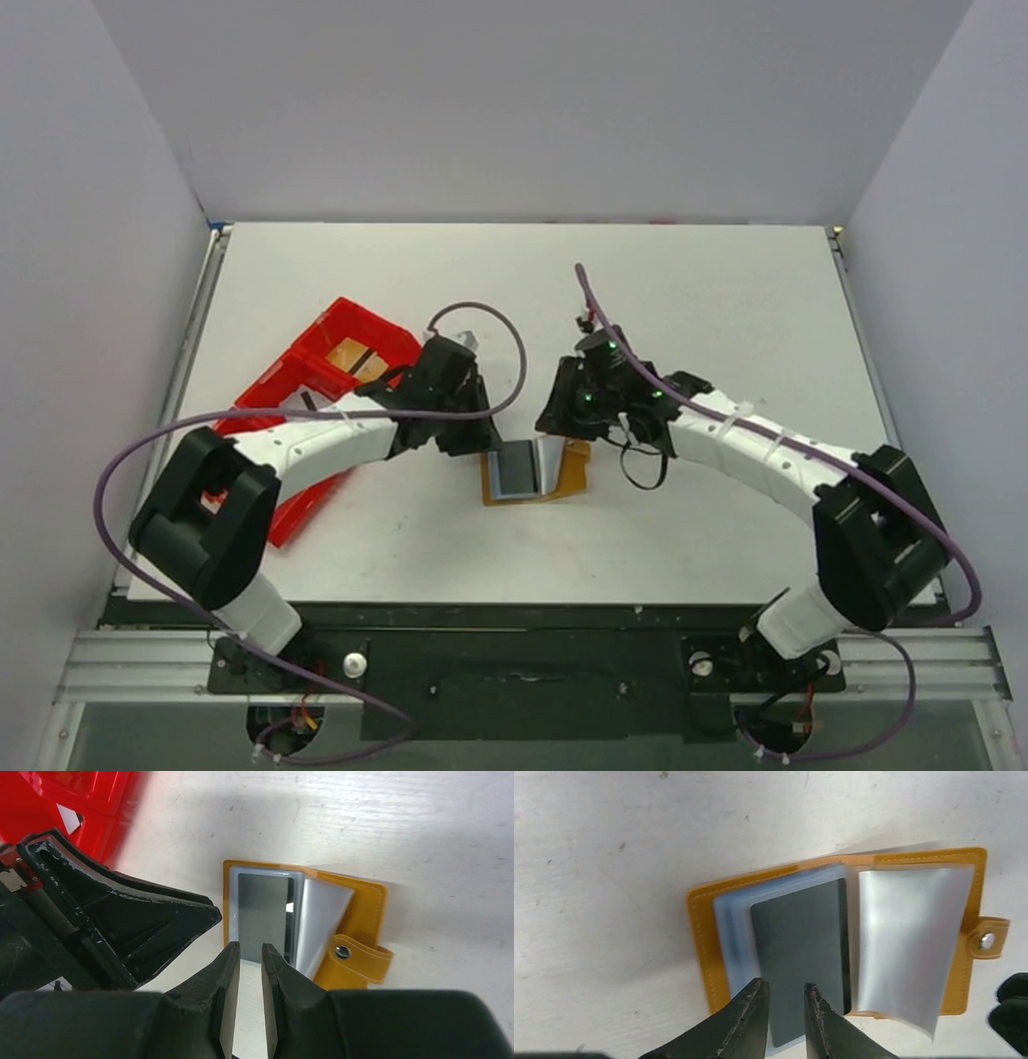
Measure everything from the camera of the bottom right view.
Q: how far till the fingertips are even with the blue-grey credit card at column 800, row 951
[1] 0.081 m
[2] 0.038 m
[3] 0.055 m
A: 2
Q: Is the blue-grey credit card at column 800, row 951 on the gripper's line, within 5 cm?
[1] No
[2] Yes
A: 2
